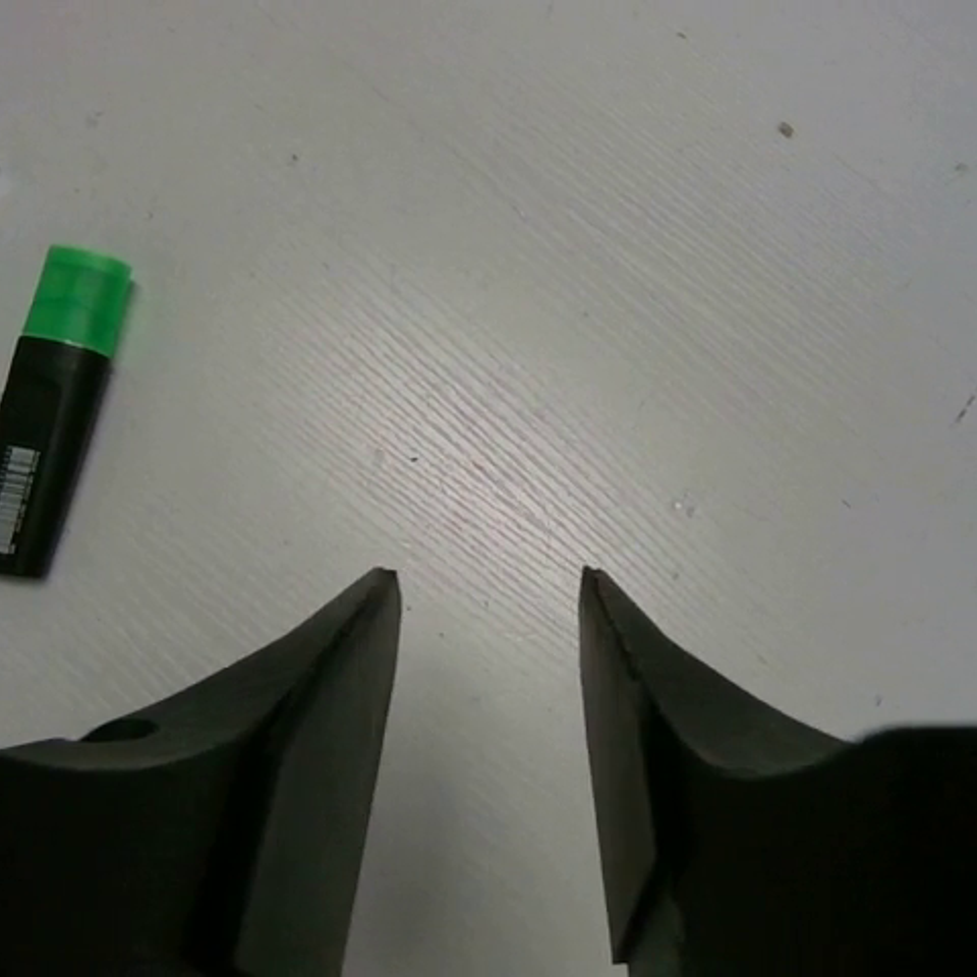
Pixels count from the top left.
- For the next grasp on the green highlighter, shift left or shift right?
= left
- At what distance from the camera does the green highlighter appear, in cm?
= 24.4
